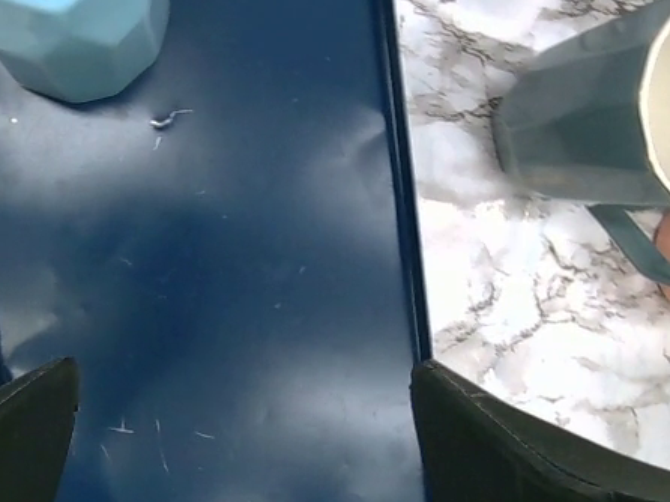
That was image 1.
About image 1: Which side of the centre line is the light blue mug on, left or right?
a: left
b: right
a
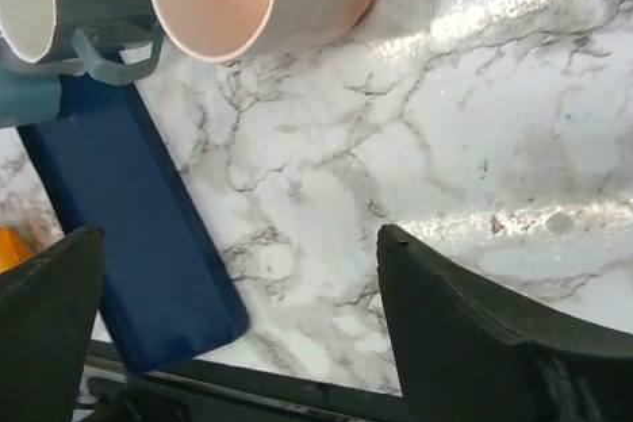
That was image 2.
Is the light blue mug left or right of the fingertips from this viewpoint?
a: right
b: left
b
